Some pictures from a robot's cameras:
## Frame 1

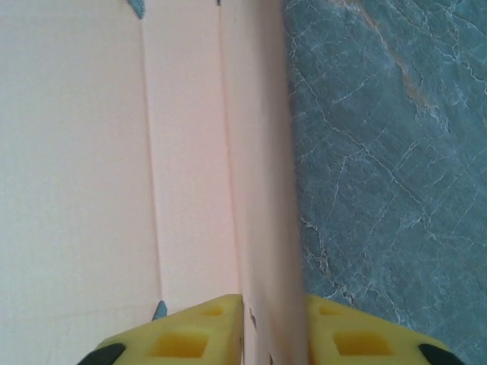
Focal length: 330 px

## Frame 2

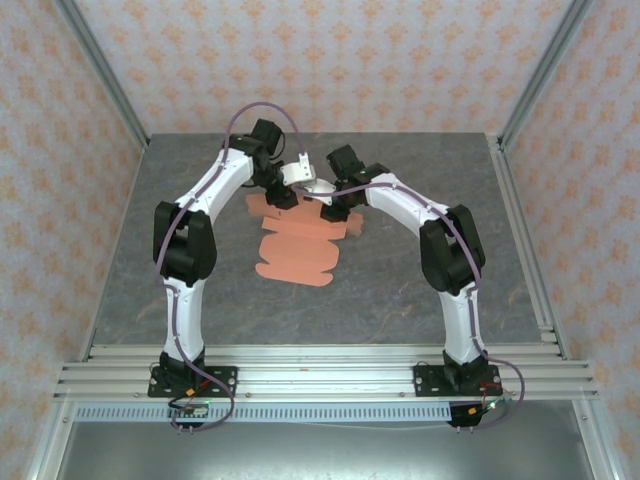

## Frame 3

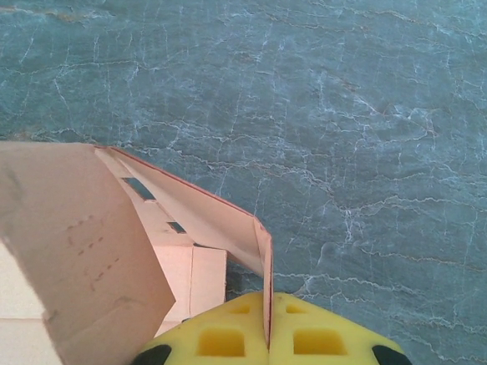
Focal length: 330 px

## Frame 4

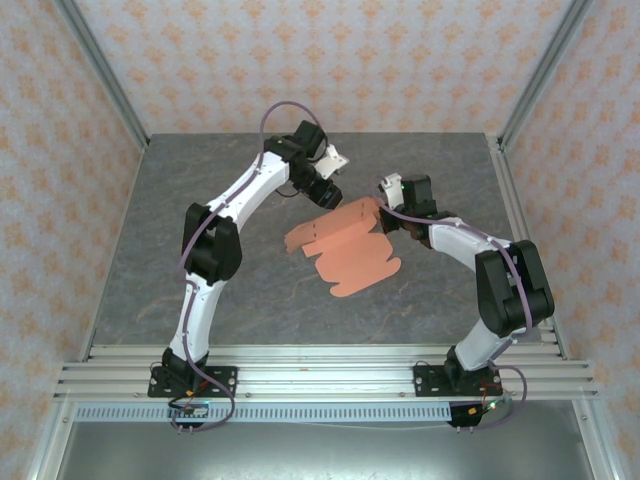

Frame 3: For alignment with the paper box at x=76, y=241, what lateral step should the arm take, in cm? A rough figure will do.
Left: 4 cm
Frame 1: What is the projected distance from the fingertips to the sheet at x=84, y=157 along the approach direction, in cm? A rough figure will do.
7 cm
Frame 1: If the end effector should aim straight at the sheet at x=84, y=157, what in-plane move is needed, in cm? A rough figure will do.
Left: 9 cm, up: 2 cm
